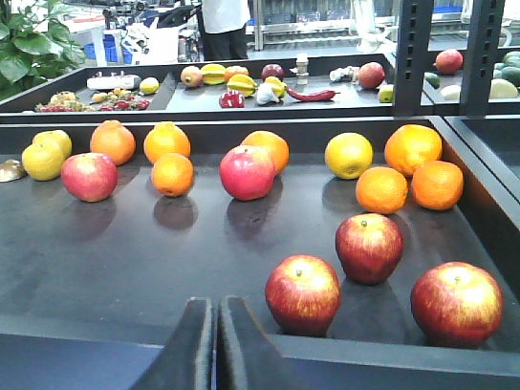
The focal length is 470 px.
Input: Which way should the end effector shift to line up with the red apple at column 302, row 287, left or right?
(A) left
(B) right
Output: B
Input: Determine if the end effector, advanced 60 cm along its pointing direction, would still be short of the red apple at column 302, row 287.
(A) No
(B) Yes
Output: A
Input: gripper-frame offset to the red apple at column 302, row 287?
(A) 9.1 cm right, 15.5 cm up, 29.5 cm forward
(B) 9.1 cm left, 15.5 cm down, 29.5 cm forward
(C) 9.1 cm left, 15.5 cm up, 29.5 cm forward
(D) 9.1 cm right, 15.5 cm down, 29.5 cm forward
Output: D
